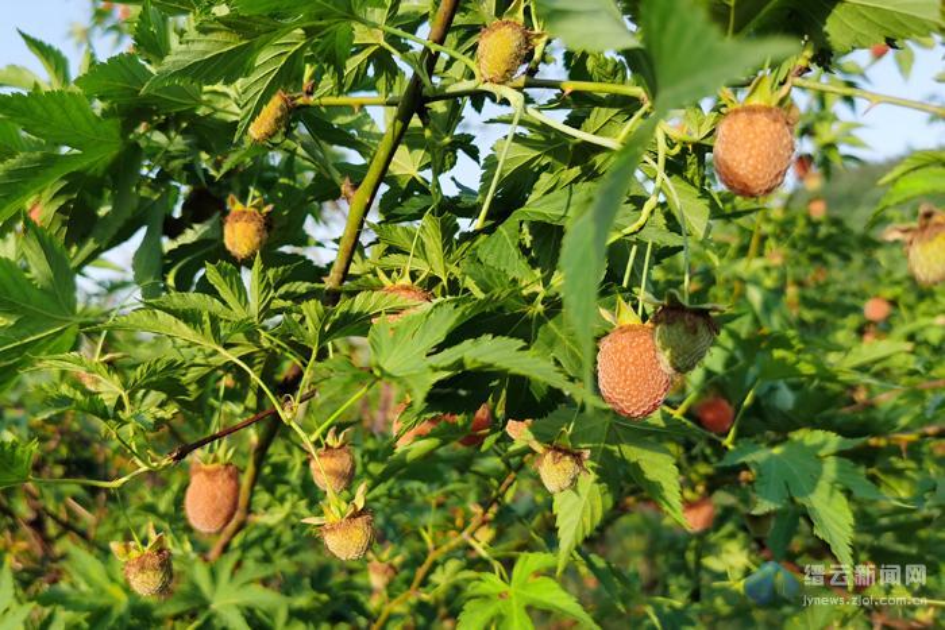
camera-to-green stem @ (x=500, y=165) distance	355 millimetres
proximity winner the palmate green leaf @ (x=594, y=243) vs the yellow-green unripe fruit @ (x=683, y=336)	The palmate green leaf
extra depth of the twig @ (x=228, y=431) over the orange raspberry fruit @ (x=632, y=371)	55 millimetres
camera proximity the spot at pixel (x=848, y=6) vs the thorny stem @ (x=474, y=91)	The spot at pixel (x=848, y=6)
